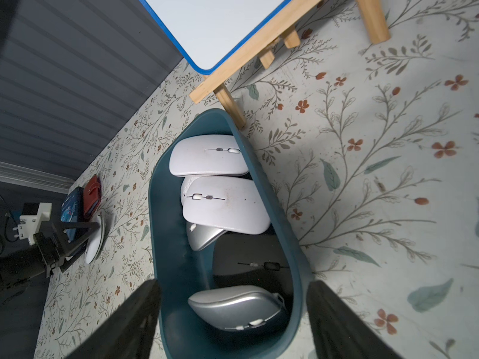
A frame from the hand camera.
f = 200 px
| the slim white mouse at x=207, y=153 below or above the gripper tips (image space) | Above |
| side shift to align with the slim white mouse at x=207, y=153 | Left: 3.8cm |
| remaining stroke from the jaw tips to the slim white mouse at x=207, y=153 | 18.0cm |
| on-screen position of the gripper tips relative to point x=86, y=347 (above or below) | Above |
